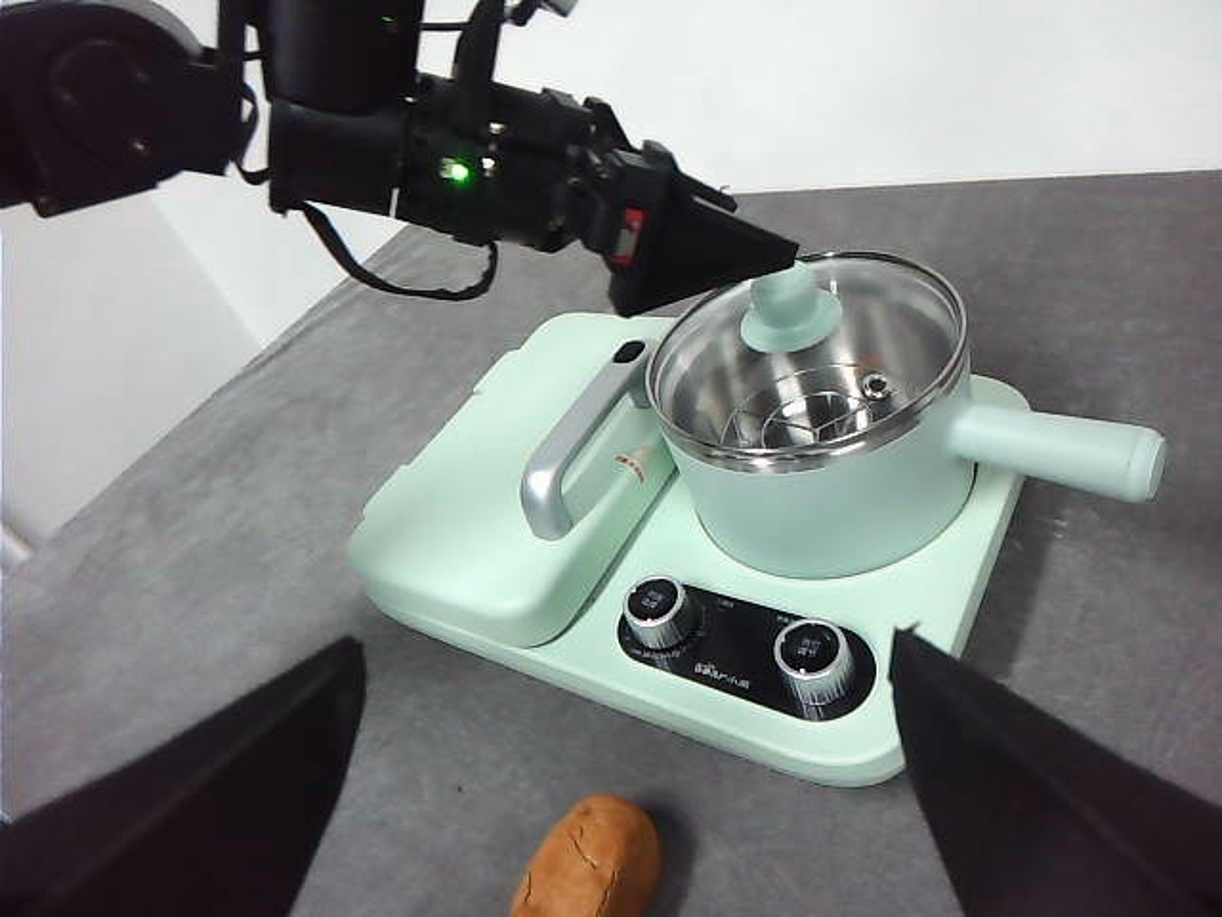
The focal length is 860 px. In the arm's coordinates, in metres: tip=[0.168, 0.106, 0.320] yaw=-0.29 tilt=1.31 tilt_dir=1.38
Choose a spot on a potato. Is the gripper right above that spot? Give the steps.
Potato: pixel (589, 862)
Going straight down, the gripper lands: below the image
Error right in the image ≈ -0.111 m
Error up in the image ≈ 0.113 m
Image right, in the arm's axes = (cos(yaw), sin(yaw)) = (cos(-0.29), sin(-0.29)) = (0.958, -0.286)
Image up, in the arm's axes = (-sin(yaw), cos(yaw)) = (0.286, 0.958)
Move = error right × image right + error up × image up = -0.111 × (0.958, -0.286) + 0.113 × (0.286, 0.958) = (-0.074, 0.140) m
Target = tip + move = (0.168, 0.106) + (-0.074, 0.140) = (0.094, 0.246) m
Distance to move = √((-0.074)² + 0.140²) = 0.158 m
Lined up (within 0.02 m)? 0.158 ≥ 0.02, so no
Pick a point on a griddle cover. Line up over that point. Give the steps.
Griddle cover: pixel (487, 526)
Going straight down, the gripper lands: below the image
Error right in the image ≈ -0.159 m
Error up in the image ≈ 0.292 m
Image right, in the arm's axes = (cos(yaw), sin(yaw)) = (cos(-0.29), sin(-0.29)) = (0.958, -0.286)
Image up, in the arm's axes = (-sin(yaw), cos(yaw)) = (0.286, 0.958)
Move = error right × image right + error up × image up = -0.159 × (0.958, -0.286) + 0.292 × (0.286, 0.958) = (-0.069, 0.325) m
Target = tip + move = (0.168, 0.106) + (-0.069, 0.325) = (0.099, 0.431) m
Distance to move = √((-0.069)² + 0.325²) = 0.332 m
Lined up before moving (within 0.02 m)? 0.332 ≥ 0.02, so no
